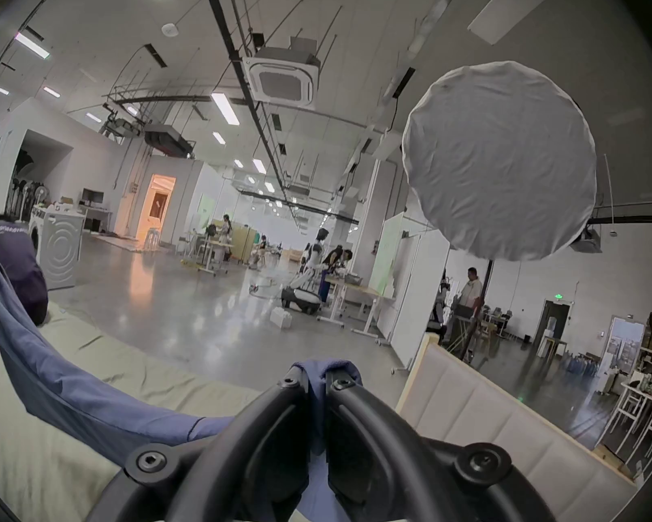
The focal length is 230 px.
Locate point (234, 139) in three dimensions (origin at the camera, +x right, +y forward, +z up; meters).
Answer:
(-2.826, 6.232, 3.839)

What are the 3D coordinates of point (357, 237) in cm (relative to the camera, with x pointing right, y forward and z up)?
(79.4, 568.8, 58.3)

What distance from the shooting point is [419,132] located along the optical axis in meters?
0.792

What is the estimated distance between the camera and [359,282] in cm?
407.3

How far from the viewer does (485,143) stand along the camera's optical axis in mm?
642

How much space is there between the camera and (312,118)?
5.675 m

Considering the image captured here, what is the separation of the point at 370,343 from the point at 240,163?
688.1cm

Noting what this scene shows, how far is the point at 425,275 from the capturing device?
2.703m

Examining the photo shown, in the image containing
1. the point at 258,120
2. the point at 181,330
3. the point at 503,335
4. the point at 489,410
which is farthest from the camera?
the point at 503,335

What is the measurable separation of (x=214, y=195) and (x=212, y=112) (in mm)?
2679

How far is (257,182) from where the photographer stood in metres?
6.957

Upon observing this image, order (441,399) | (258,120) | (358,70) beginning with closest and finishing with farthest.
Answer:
(441,399) → (358,70) → (258,120)

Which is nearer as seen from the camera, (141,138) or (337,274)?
(337,274)

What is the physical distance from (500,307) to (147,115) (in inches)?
508.80

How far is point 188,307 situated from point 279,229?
15.025 feet

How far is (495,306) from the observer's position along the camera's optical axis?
21.781 ft

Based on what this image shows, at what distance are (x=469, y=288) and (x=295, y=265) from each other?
4748 millimetres

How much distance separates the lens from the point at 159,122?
491.7 cm

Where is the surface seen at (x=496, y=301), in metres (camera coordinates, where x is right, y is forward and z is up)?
(6.060, 6.631, -1.354)

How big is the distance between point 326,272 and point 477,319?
3.265 m

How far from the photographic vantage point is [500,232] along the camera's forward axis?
0.771 metres

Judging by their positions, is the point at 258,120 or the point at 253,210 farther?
the point at 253,210

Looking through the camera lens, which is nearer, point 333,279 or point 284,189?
point 333,279
